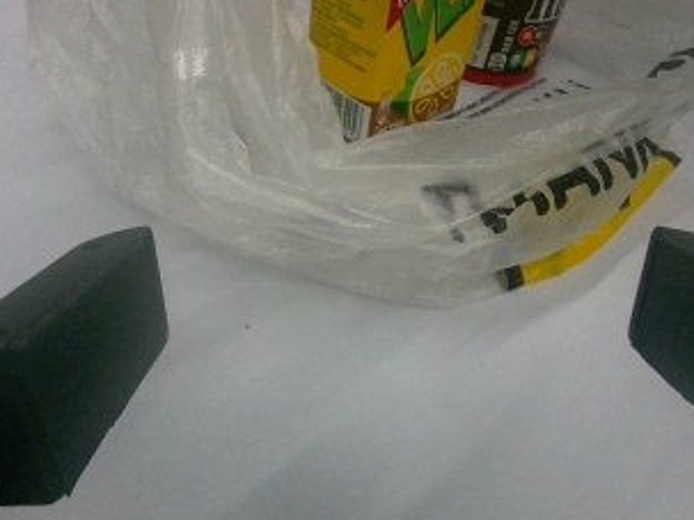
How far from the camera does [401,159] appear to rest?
5.82 inches

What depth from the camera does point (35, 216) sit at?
0.578 feet

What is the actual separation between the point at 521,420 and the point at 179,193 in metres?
0.118

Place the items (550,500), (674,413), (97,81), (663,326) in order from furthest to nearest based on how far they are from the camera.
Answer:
1. (97,81)
2. (674,413)
3. (550,500)
4. (663,326)

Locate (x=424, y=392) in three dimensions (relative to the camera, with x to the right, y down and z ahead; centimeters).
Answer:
(2.3, 3.9, 14.5)

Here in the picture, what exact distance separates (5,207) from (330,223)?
0.121 m

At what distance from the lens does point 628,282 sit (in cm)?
18.3

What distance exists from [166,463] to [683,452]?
0.144 meters

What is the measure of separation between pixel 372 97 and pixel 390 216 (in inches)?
2.98

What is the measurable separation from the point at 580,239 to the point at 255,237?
0.118 metres

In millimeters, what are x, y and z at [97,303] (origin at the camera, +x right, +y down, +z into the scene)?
(-35, 6, 70)

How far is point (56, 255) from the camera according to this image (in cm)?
16.5

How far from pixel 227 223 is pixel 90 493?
75 mm

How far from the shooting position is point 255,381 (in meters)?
0.143

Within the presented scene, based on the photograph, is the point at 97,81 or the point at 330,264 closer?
the point at 330,264

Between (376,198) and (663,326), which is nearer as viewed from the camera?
(663,326)

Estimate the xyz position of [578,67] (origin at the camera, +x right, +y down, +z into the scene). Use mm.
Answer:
(139, -115, 292)

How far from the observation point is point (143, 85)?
184 mm

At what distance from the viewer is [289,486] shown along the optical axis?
0.124m

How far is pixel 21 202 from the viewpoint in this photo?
7.08 inches

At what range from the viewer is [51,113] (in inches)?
8.48

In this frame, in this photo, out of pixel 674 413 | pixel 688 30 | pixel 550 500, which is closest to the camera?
pixel 550 500

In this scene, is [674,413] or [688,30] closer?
[674,413]
